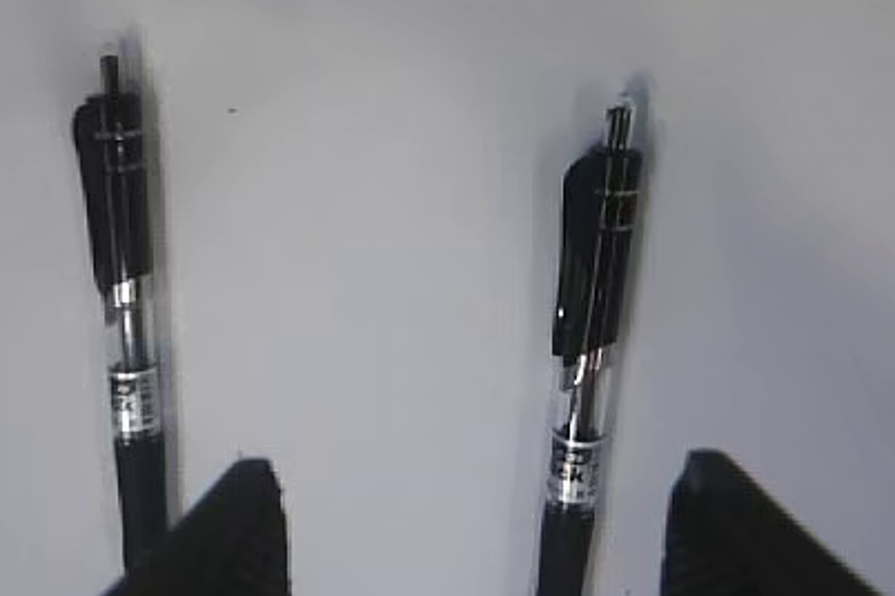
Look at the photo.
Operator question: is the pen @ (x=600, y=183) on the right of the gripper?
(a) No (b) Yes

(b) Yes

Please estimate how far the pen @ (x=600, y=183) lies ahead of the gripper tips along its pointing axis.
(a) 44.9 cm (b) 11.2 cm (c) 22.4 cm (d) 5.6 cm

(b) 11.2 cm

